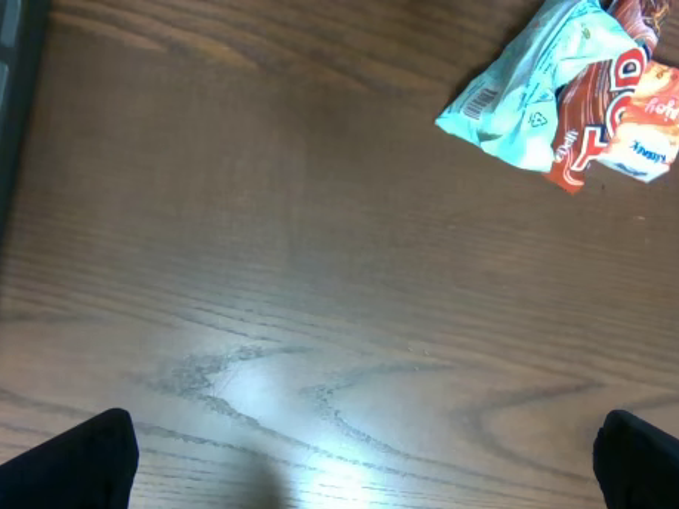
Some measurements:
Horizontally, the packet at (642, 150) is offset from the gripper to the right.
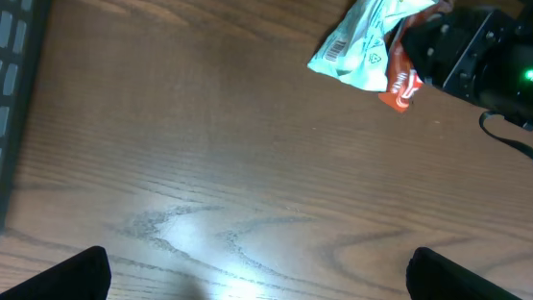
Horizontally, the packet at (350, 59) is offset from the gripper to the right.
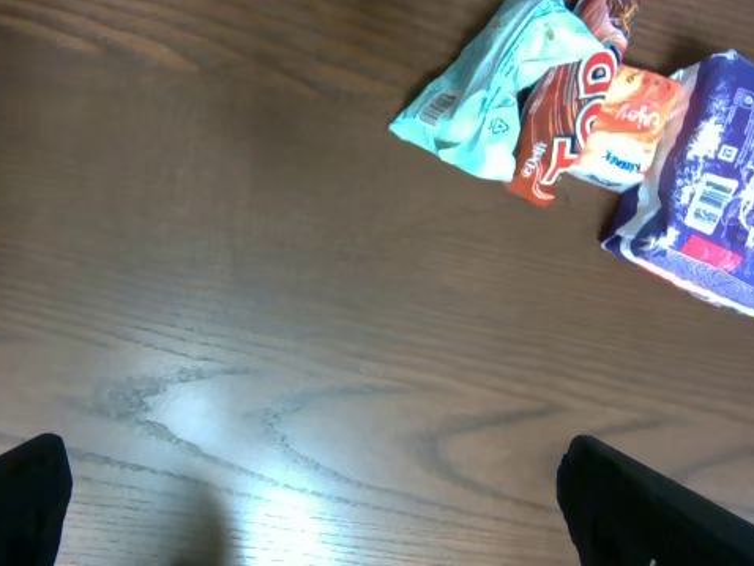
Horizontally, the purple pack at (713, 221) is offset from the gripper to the right.
